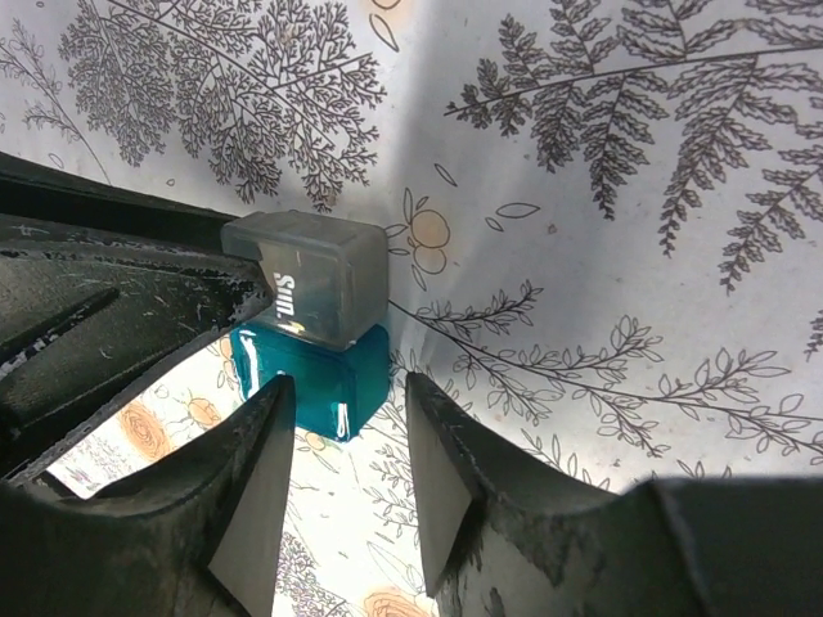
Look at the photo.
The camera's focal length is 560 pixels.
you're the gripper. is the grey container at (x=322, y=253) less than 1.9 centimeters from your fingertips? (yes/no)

no

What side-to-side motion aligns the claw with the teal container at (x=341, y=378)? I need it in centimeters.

left: 0.2 centimeters

